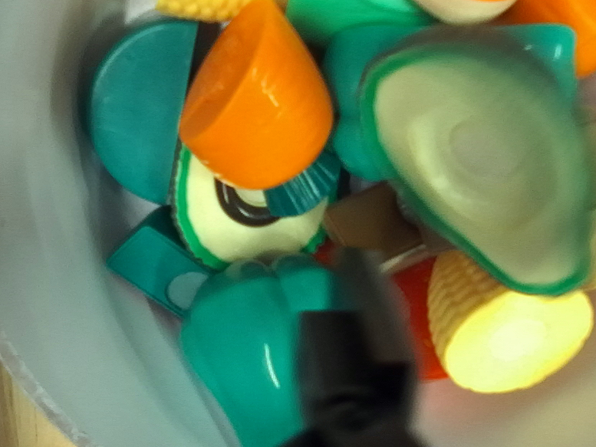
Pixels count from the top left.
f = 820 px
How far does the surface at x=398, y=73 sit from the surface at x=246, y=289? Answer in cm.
7.2
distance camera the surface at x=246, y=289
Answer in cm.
21.1
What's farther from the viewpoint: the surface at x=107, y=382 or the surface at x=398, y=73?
surface at x=107, y=382
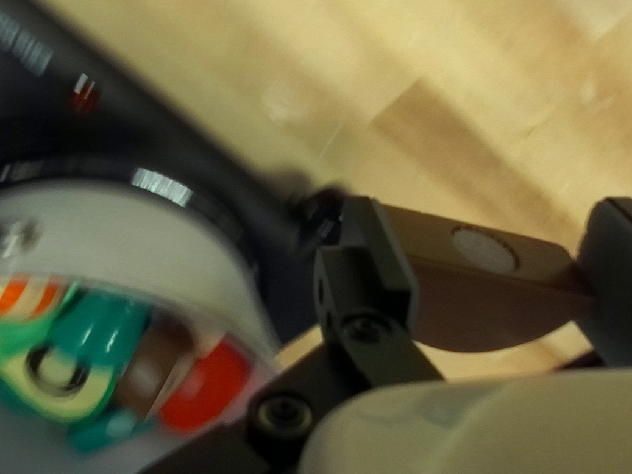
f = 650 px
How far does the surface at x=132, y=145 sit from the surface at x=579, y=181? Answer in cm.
25.9
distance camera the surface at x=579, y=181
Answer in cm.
39.8
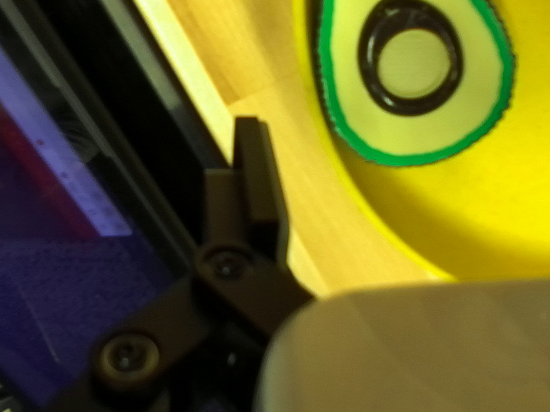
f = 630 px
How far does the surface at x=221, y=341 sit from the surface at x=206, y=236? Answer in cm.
2.1
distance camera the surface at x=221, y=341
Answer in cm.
10.1
